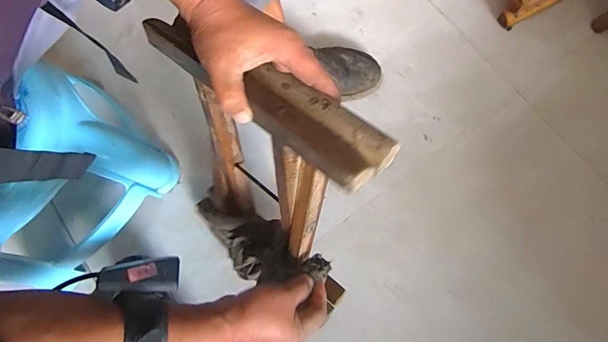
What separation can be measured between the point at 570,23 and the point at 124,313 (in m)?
0.895

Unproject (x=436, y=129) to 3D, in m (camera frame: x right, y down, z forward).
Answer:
(0.238, -0.074, 0.678)

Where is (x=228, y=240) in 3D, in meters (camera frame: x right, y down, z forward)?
(-0.115, 0.105, 0.575)

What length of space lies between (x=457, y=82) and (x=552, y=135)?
0.623ft

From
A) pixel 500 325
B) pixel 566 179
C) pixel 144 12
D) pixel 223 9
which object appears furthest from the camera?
pixel 144 12

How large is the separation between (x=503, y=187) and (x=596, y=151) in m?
0.191

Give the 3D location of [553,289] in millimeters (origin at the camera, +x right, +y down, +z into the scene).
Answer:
(392, 187, 595)

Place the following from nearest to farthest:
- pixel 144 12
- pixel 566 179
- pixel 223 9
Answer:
pixel 223 9 < pixel 566 179 < pixel 144 12

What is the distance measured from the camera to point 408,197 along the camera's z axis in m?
0.646

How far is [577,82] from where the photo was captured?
27.75 inches

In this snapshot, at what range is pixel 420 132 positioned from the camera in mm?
678

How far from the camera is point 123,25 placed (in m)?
0.747

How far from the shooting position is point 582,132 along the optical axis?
0.677 m

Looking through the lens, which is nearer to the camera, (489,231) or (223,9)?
(223,9)

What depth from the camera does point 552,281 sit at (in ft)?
1.946

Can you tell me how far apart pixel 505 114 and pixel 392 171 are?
234 mm

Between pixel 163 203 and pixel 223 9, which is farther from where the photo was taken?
pixel 163 203

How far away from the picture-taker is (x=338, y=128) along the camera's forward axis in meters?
0.307

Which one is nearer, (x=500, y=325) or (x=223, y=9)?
(x=223, y=9)

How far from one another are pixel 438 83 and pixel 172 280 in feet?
1.874

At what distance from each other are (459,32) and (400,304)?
0.519 m

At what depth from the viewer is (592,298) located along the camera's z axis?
1.964 ft

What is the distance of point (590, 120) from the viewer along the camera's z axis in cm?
68.3
